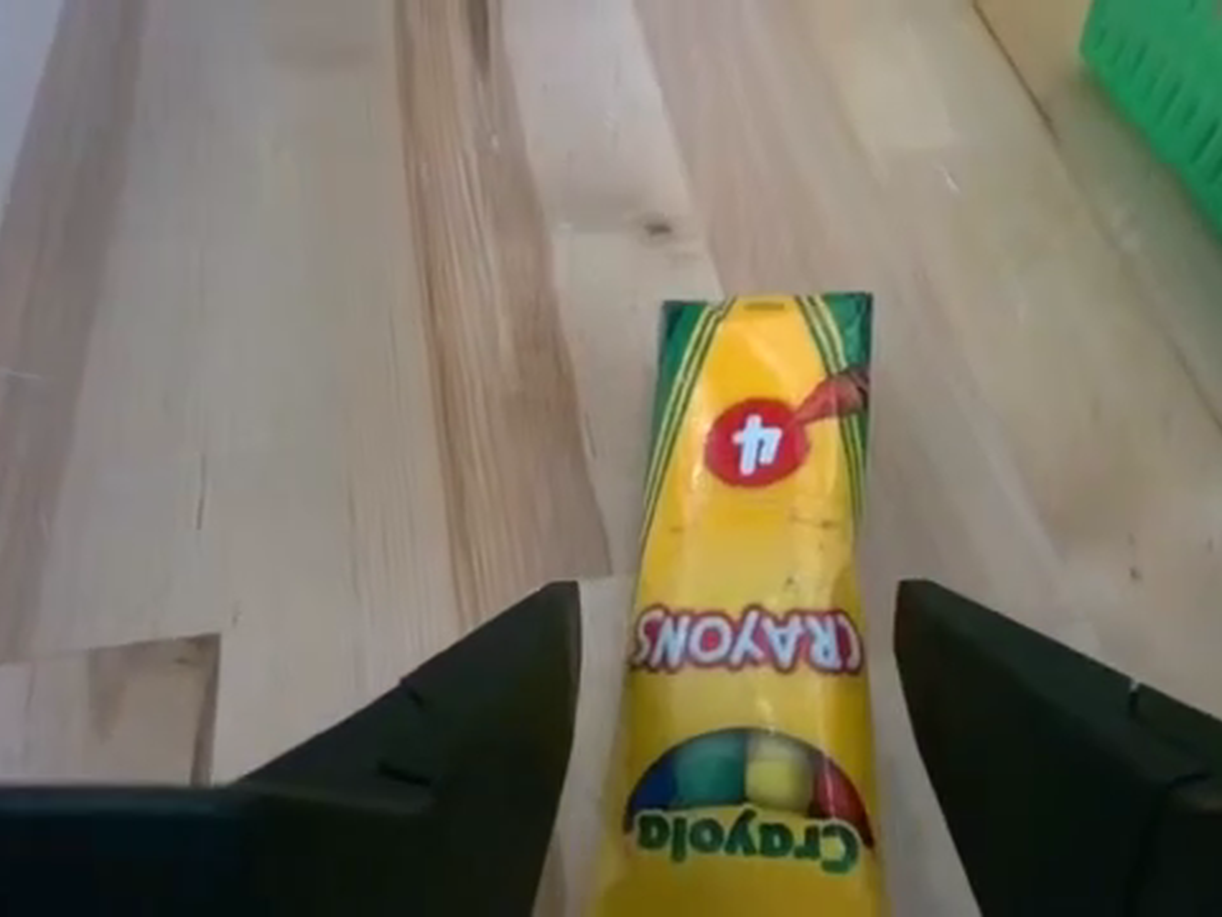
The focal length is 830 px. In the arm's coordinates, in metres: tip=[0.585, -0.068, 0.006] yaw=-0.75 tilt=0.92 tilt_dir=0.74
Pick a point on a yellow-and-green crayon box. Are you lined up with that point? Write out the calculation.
Yellow-and-green crayon box: pixel (754, 551)
Where the gripper would land if lowered vertically: (745, 610)
Offset right in the image ≈ 0.001 m
Offset up in the image ≈ 0.006 m
Image right, in the arm's axes = (cos(yaw), sin(yaw)) = (cos(-0.75), sin(-0.75)) = (0.732, -0.682)
Image up, in the arm's axes = (-sin(yaw), cos(yaw)) = (0.682, 0.732)
Move = offset right · image right + offset up · image up = 0.001 · (0.732, -0.682) + 0.006 · (0.682, 0.732) = (0.005, 0.004) m
Target = tip + move = (0.585, -0.068) + (0.005, 0.004) = (0.590, -0.064) m
Length of the move = √(0.005² + 0.004²) = 0.006 m
Lined up (within 0.02 m)? 0.006 < 0.02, so yes
